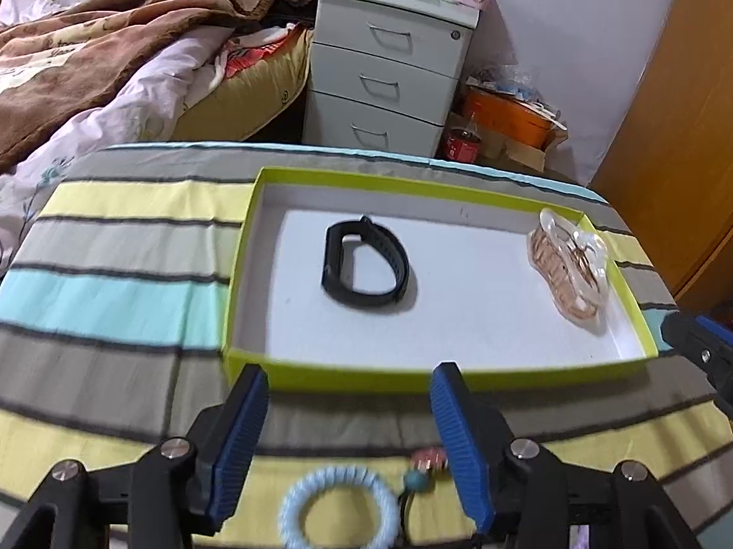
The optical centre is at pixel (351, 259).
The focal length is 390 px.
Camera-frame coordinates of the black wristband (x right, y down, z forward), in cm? 1.7, -2.5, 26.2
